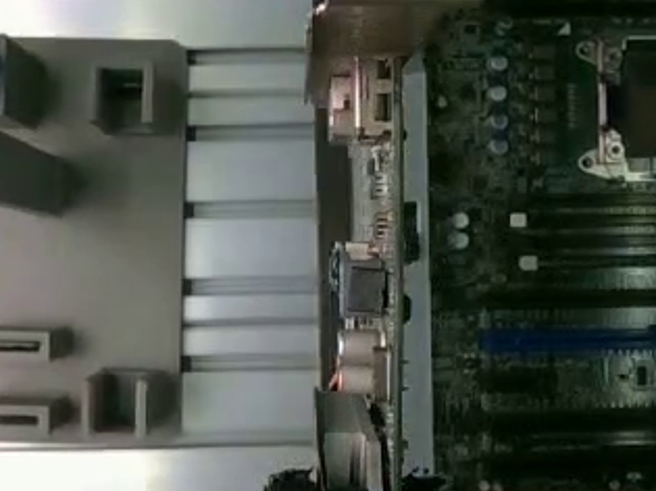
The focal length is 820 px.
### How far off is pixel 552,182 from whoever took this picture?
around 412 millimeters

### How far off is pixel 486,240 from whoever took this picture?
around 410 millimeters

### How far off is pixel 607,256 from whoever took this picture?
around 411 millimeters

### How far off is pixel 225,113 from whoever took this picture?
around 428 millimeters

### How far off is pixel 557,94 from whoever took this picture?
around 413 millimeters

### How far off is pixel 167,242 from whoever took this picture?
around 421 millimeters

